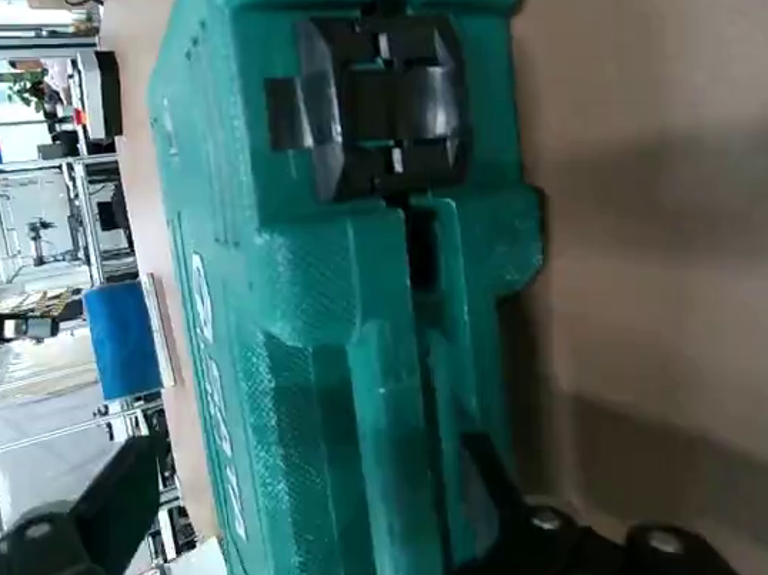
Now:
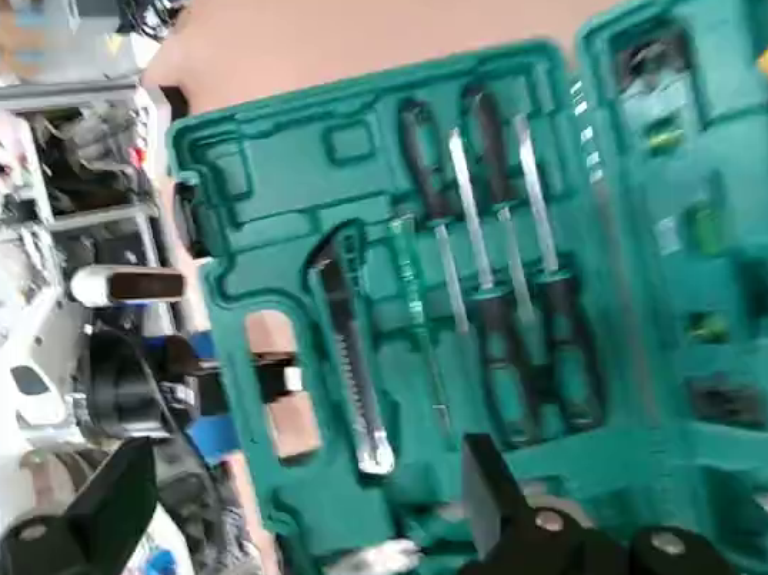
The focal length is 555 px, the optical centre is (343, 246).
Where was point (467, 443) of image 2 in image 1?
on the gripper
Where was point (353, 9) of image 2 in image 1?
[166, 9]
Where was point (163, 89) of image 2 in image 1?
[98, 54]
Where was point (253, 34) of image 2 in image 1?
[136, 15]
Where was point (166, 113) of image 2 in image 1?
[95, 78]
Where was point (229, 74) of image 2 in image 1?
[131, 48]
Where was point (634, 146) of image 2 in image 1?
hidden
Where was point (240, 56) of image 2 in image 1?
[134, 33]
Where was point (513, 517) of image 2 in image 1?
on the gripper
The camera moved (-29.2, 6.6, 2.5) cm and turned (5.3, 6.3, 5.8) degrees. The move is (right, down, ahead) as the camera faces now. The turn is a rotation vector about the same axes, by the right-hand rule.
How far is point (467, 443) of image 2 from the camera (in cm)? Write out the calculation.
In image 1: it moves with the camera, so can't triangulate
Depth by eye ~ 13.3 cm
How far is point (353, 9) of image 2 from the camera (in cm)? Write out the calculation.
In image 1: (166, 9)
Lens distortion: small
With the camera's turn undone = (166, 9) rotated by (-5.3, -6.3, -5.8) degrees = (82, 81)
Parallax in x = 82 - 353 = -271 px
Pixels from centre = 82 - 343 = -261 px
Depth = (focal length * move right - pixels from centre * move ahead) / parallax = (555 * (-29.2) - (-261) * 2.5) / (-271) = (-16206 - (-652.5)) / (-271) = -15553.5 / (-271) = 57.4 cm
